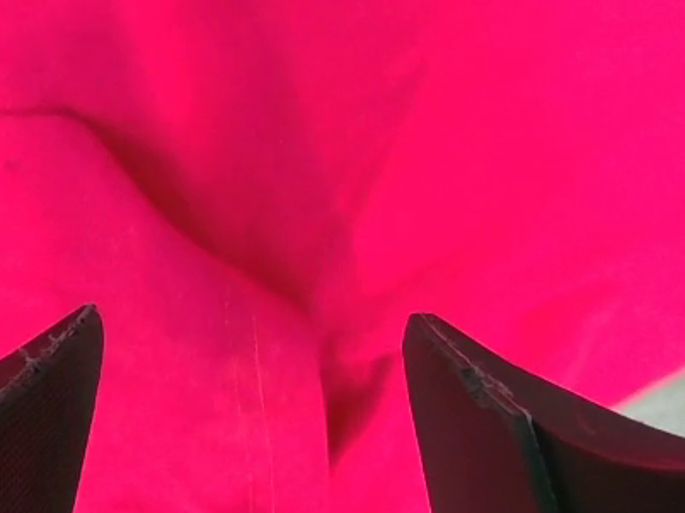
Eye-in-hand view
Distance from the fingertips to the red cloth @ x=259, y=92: 6 centimetres.
